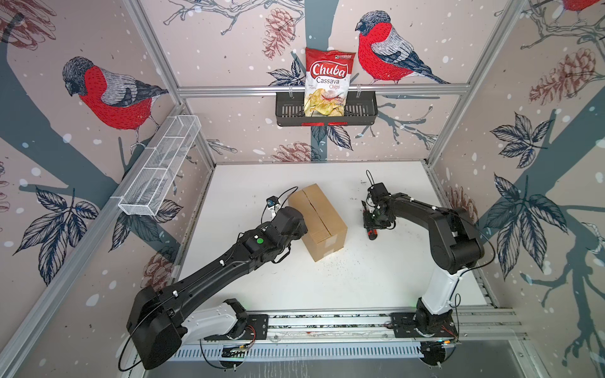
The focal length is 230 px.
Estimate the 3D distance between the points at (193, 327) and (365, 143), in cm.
103.8
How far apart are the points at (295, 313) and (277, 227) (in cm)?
38.8
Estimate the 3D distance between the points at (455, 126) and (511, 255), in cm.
58.4
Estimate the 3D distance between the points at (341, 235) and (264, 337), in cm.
40.4
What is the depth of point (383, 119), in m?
1.098
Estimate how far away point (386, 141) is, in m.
1.195
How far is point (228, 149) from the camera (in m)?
1.213
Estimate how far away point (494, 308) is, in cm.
80.7
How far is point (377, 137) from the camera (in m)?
1.172
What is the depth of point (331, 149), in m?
1.230
